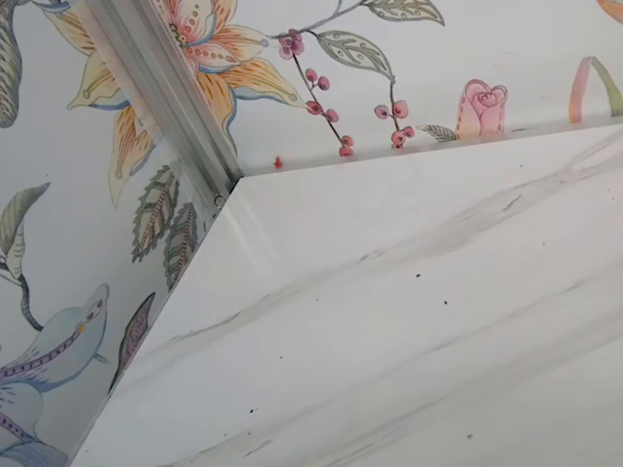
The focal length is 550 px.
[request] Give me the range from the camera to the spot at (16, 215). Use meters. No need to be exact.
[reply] 0.45 meters
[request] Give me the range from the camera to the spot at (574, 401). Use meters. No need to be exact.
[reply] 0.27 meters
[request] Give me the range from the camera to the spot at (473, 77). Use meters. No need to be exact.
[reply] 0.48 meters
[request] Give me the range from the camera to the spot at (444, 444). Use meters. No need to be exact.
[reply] 0.29 meters
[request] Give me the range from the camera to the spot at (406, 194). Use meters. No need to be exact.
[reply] 0.46 meters
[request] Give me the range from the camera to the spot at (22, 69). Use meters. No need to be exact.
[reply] 0.46 meters
